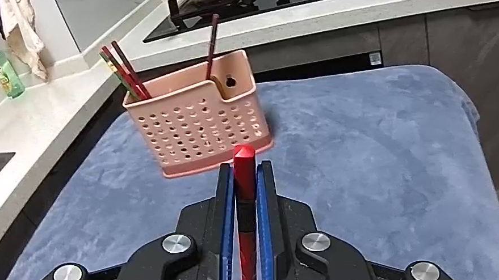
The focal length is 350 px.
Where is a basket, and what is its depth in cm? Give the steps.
Position in the image: (192, 126)
Edge pixels: (143, 137), (257, 98)
Span in the image = √((257 - 143)² + (137 - 98)²) = 120 px
Actual span ≈ 17.8 cm
Depth = focal length · actual span / span in the image = 350 · 17.8 / 120 = 51.9 cm
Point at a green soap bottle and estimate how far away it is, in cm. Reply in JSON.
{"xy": [9, 79], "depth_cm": 102.5}
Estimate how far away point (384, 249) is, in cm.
32.9
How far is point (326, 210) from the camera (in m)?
0.402
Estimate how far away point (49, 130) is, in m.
0.710
